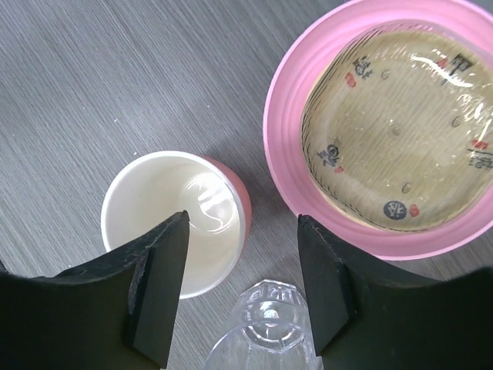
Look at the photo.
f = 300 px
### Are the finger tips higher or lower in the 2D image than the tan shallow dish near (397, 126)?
The finger tips are lower in the 2D image.

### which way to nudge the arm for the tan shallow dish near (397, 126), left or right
Right, that's it.

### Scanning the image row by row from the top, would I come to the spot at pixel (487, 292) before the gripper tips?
No.

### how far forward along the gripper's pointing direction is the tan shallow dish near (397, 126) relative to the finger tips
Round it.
10 centimeters.

